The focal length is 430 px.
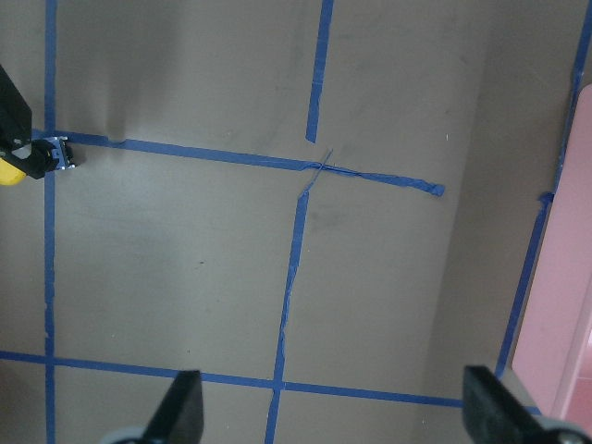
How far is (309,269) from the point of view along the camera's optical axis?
0.432 metres

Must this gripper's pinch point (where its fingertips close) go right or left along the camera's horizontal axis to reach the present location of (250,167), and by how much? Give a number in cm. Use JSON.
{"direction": "left", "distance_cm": 5.7}

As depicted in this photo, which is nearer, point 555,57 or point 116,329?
point 555,57

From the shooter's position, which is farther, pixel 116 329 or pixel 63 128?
pixel 116 329

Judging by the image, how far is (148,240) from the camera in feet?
1.389

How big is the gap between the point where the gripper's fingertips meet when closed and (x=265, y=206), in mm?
270

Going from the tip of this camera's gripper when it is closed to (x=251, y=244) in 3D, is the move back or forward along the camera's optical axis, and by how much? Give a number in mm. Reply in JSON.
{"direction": "forward", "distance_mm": 265}

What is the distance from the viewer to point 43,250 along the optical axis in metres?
0.424

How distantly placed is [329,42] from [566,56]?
216 millimetres

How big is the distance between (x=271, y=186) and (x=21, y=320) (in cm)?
29.5

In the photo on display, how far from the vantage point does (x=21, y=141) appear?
0.965ft

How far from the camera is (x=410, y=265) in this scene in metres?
0.432

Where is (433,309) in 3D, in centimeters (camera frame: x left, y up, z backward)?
(-14.1, -8.9, -44.3)

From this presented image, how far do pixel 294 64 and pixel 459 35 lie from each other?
149 millimetres

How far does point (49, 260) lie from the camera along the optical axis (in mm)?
427

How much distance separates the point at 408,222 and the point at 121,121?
0.288m

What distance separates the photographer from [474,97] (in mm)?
395

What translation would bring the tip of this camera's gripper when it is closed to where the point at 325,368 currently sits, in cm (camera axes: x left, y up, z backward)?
(-1.8, -9.7, -29.7)

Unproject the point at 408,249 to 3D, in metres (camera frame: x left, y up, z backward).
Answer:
(-0.111, -0.026, -0.428)

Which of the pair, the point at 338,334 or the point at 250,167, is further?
the point at 338,334

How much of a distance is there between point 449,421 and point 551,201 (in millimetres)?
260

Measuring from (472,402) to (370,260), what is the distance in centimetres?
29.4

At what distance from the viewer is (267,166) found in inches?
16.06

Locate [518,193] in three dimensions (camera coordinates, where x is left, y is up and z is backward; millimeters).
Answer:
(-215, 29, -416)

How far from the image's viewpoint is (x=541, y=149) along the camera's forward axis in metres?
0.406
